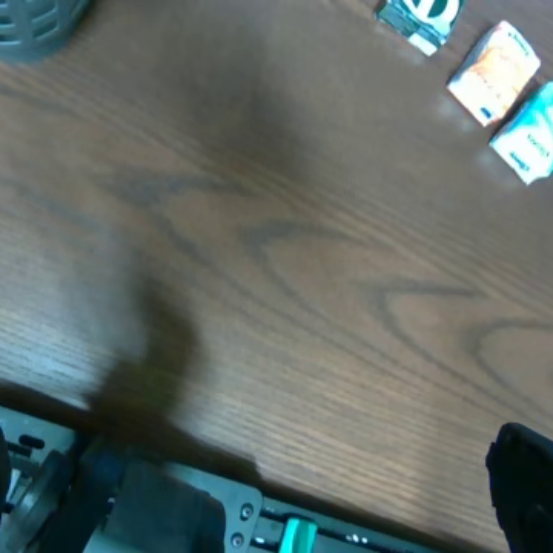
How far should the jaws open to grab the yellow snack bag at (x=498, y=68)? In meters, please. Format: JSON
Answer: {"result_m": 0.054}
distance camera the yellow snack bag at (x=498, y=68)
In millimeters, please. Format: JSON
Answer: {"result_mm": 424}
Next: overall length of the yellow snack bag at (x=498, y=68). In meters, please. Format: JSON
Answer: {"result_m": 0.075}
